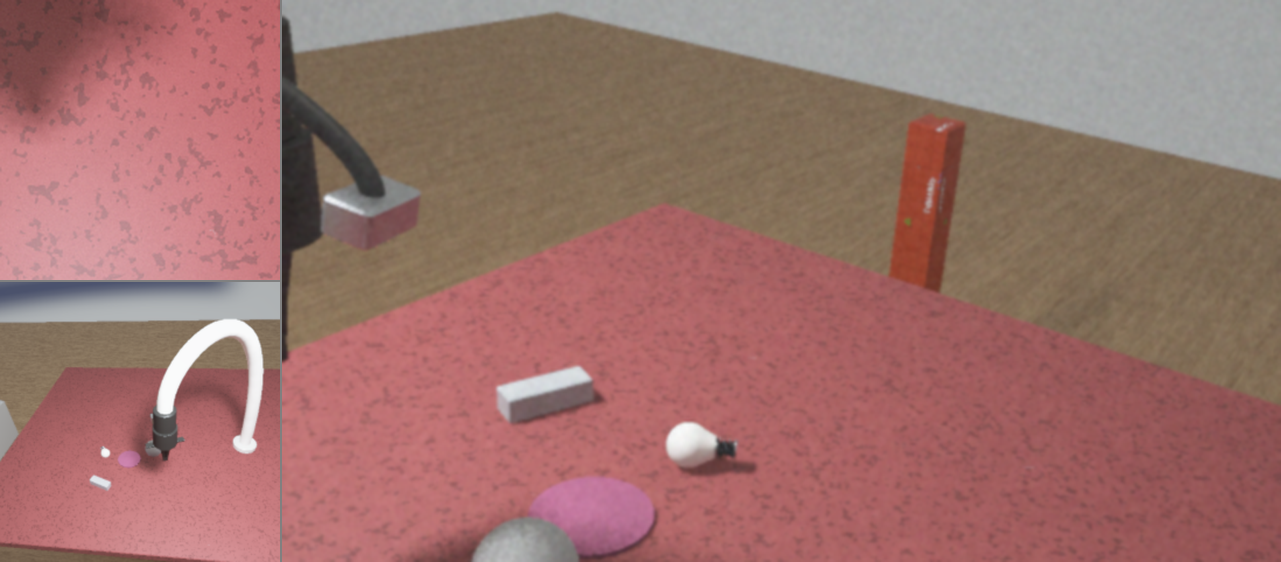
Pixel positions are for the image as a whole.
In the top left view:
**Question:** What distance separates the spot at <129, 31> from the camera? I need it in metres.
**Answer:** 0.244 m

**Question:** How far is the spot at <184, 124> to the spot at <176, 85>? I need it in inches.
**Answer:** 0.8 in

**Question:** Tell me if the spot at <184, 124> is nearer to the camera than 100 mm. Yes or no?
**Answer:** no

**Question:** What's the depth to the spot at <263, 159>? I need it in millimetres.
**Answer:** 263 mm

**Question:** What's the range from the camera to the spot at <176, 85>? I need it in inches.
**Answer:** 9.9 in

